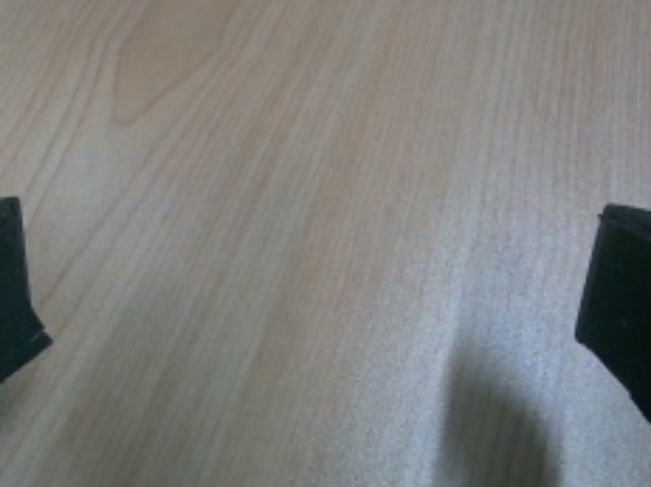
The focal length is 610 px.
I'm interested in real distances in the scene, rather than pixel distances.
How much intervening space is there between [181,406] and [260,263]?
0.031m

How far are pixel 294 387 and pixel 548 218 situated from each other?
0.211 ft

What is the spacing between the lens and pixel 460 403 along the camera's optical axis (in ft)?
0.373

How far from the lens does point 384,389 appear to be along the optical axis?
0.371 ft

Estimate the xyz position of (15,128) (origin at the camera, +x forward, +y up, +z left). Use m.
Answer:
(0.131, 0.026, 0.071)

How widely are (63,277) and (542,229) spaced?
0.098 meters

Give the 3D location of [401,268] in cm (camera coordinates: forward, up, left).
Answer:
(12.5, -0.5, -1.5)

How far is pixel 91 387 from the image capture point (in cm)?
10.7

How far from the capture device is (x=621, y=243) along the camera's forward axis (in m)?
0.088

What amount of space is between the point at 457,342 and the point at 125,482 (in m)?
0.064

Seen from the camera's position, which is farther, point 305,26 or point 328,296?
point 305,26

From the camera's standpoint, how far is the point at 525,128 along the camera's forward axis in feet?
0.475

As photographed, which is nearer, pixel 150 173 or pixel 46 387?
pixel 46 387

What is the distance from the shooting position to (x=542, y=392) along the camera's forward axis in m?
0.116

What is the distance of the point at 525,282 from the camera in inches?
4.97

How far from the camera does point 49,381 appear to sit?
0.107 metres

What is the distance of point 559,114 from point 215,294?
0.090 m

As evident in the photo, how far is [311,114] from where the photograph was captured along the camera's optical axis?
14.1cm

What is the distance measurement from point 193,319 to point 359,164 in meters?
0.050

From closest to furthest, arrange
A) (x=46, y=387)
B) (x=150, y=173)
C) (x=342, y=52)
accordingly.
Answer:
(x=46, y=387) → (x=150, y=173) → (x=342, y=52)

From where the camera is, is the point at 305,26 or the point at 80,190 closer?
the point at 80,190

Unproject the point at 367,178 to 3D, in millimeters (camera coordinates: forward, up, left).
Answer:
(134, 14, -9)

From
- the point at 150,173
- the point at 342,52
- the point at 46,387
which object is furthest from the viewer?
the point at 342,52
